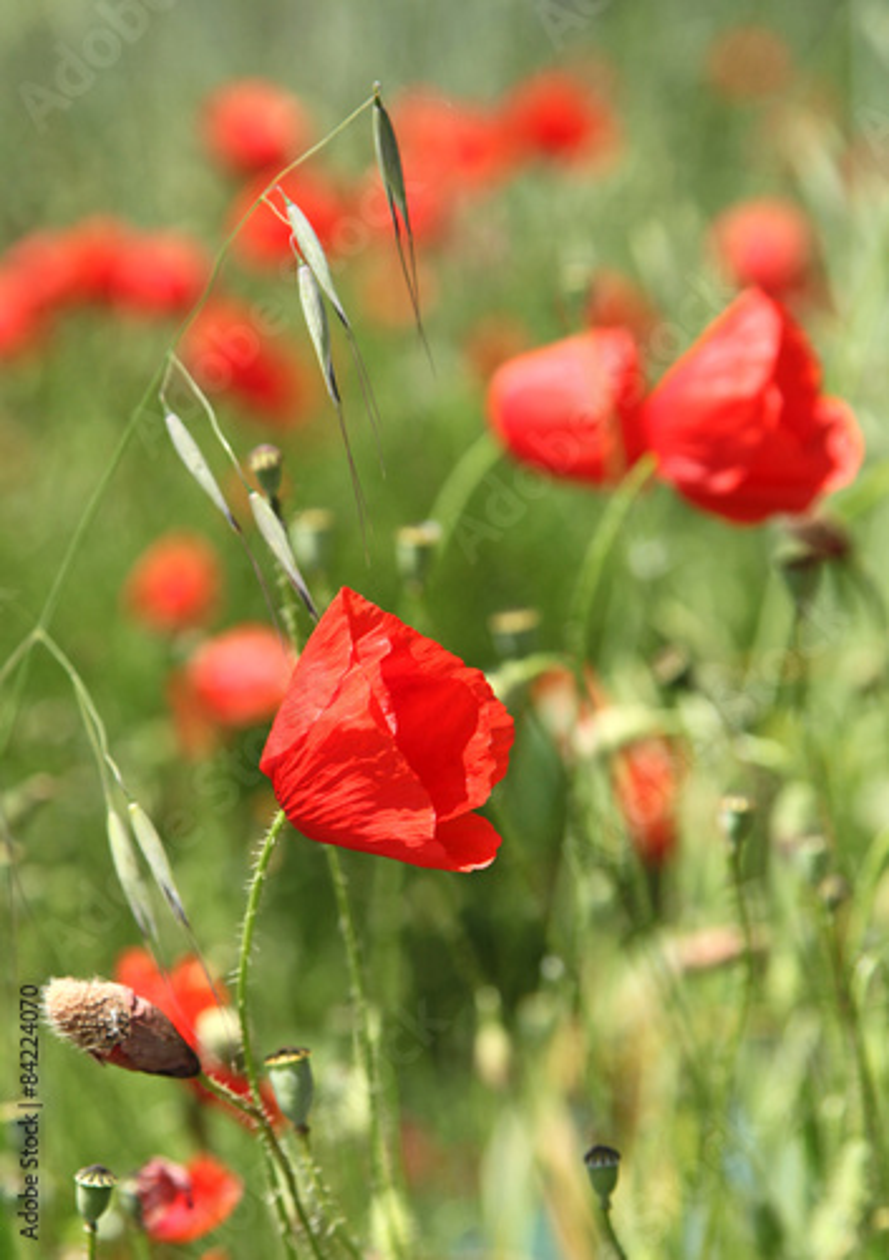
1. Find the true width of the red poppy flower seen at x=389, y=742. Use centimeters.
Roughly 5.8 centimeters.
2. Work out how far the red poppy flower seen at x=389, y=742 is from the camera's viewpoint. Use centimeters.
It's roughly 49.4 centimeters from the lens.
